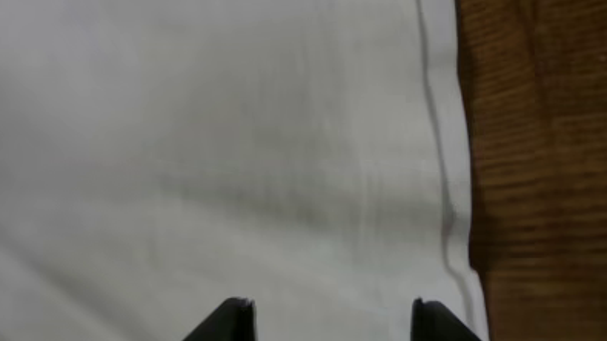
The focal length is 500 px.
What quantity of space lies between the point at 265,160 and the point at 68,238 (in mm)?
104

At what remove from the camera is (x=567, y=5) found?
0.124 meters

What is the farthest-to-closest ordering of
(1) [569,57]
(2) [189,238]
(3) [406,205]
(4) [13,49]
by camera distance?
(4) [13,49]
(2) [189,238]
(3) [406,205]
(1) [569,57]

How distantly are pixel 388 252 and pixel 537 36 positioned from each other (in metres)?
0.077

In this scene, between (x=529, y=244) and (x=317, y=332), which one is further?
(x=317, y=332)

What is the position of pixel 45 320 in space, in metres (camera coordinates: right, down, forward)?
(-0.114, 0.066, 0.232)

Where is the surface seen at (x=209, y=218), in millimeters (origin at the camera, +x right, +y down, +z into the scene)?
(-34, 17, 185)

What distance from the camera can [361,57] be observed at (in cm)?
15.2

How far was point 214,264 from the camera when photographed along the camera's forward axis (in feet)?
0.610

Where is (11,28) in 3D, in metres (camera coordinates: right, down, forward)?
(-0.128, -0.063, 0.222)

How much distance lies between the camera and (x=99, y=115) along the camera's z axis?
20.3 cm

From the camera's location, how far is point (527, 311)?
5.47 inches

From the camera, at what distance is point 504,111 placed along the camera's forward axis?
0.135 meters

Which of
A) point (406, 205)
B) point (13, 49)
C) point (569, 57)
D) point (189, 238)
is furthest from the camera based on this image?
point (13, 49)

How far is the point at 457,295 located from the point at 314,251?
0.047m

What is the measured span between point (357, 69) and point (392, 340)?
0.085 metres

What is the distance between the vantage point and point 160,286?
0.199 metres

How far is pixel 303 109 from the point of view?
0.533 feet

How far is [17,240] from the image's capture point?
234mm

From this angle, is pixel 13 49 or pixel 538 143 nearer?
pixel 538 143

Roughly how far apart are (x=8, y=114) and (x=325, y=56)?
0.156 m

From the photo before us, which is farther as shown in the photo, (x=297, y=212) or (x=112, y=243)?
(x=112, y=243)
